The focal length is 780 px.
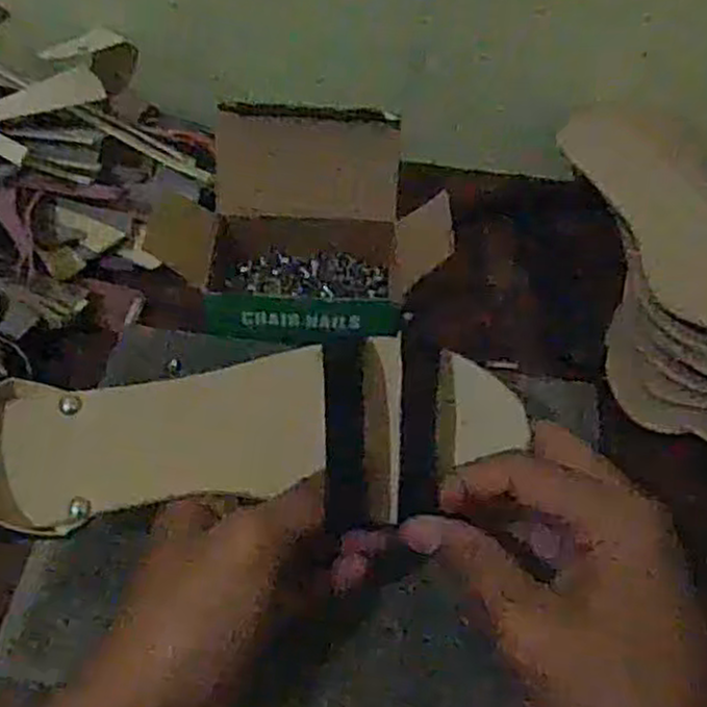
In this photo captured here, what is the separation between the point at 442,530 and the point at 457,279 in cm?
28.6

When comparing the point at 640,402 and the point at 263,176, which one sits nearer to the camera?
the point at 640,402

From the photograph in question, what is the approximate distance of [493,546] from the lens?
0.30 meters

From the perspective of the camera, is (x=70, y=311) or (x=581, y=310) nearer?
(x=70, y=311)

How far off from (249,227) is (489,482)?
275 millimetres

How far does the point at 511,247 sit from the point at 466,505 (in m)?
0.29

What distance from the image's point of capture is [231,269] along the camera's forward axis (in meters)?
0.52

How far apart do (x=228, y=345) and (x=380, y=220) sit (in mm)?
132

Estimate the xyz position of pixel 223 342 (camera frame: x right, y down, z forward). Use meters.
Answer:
(-0.080, -0.007, 0.474)

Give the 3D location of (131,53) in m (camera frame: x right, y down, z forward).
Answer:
(-0.171, -0.231, 0.587)

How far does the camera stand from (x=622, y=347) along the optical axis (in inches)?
18.41

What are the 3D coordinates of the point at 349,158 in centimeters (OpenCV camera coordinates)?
(-0.3, -12.7, 50.5)

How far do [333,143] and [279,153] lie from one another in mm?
36

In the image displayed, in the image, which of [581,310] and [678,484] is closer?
[678,484]

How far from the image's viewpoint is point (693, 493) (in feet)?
1.44

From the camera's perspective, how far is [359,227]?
0.52 meters

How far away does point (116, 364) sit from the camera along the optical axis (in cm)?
45.8

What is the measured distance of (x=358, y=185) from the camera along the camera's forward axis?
1.677 feet

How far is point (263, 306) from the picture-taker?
0.48m

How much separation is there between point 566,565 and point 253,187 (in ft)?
1.05

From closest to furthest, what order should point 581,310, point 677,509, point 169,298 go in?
point 677,509, point 169,298, point 581,310

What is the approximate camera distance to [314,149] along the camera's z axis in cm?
50.2

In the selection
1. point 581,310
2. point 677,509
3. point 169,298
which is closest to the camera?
point 677,509
